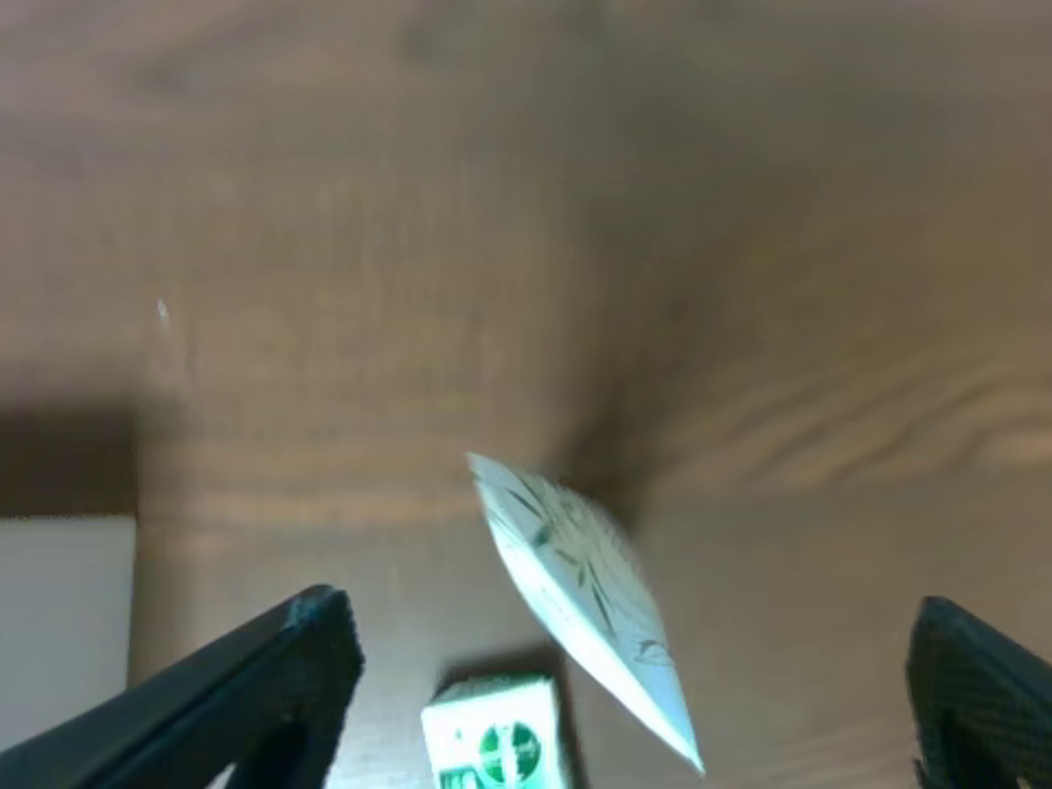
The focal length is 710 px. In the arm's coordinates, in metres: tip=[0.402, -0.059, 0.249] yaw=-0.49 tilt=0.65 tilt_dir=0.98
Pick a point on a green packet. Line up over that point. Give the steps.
Green packet: at (489, 722)
Spot straight below the gripper: (583, 578)
Error right in the image ≈ -0.039 m
Error up in the image ≈ -0.061 m
Image right, in the arm's axes = (cos(yaw), sin(yaw)) = (cos(-0.49), sin(-0.49)) = (0.882, -0.471)
Image up, in the arm's axes = (-sin(yaw), cos(yaw)) = (0.471, 0.882)
Move = error right × image right + error up × image up = -0.039 × (0.882, -0.471) + (-0.061) × (0.471, 0.882) = (-0.063, -0.035) m
New position = tip + move = (0.402, -0.059) + (-0.063, -0.035) = (0.339, -0.094) m
Distance to move = √((-0.063)² + (-0.035)²) = 0.072 m
Lined up before the move (within 0.02 m)? 0.072 ≥ 0.02, so no
